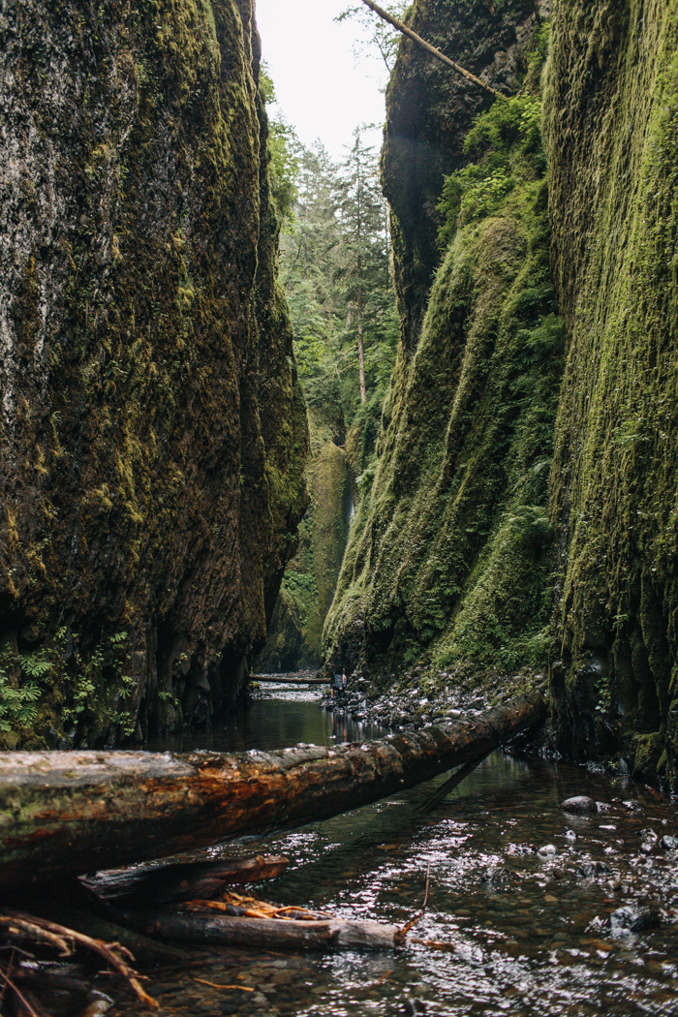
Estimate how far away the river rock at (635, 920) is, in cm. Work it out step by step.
Opposite edges: (610, 918), (660, 919)
Actual span ≈ 26.9 cm
Span in the image = √((660 − 610)² + (919 − 918)²) = 50 px
Focal length ≈ 650 px
Depth = focal length × actual span / span in the image = 650 × 26.9 / 50 = 349.7 cm
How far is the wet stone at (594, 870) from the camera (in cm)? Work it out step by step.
Opposite edges: (576, 872), (610, 869)
Actual span ≈ 22.9 cm
Span in the image = √((610 − 576)² + (872 − 869)²) = 34 px
Depth = focal length × actual span / span in the image = 650 × 22.9 / 34 = 437.8 cm
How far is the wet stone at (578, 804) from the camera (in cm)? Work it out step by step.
Opposite edges: (560, 805), (597, 805)
Actual span ≈ 33.3 cm
Span in the image = 597 − 560 = 37 px
Depth = focal length × actual span / span in the image = 650 × 33.3 / 37 = 585.0 cm
